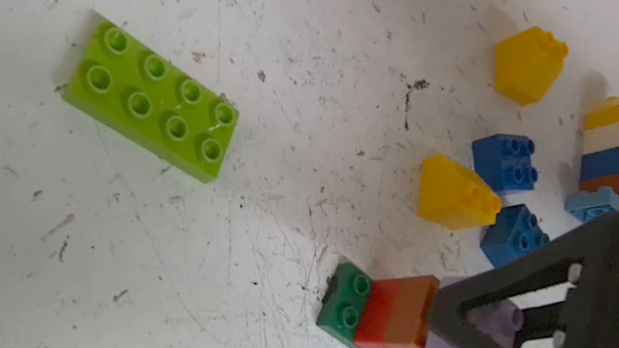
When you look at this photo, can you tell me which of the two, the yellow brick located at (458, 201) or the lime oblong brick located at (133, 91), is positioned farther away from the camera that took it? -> The yellow brick
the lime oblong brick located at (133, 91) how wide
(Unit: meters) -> 0.033 meters
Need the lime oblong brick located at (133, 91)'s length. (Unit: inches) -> 2.5 inches
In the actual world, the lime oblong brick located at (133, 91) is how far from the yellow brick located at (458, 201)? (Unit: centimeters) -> 17.2 centimeters
